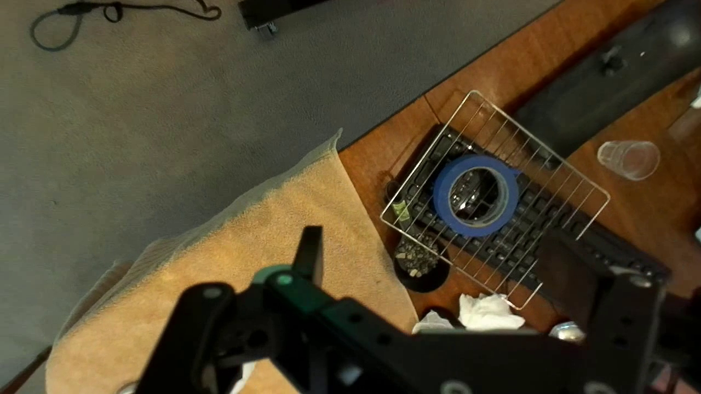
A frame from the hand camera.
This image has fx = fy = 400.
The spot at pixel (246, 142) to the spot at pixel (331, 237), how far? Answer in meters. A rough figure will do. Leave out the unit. 0.9
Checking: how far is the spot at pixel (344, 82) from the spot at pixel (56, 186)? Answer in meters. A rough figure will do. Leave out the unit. 1.0
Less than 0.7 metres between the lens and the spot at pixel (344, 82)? No.
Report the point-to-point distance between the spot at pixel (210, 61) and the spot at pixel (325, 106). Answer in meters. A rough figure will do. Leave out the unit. 0.4
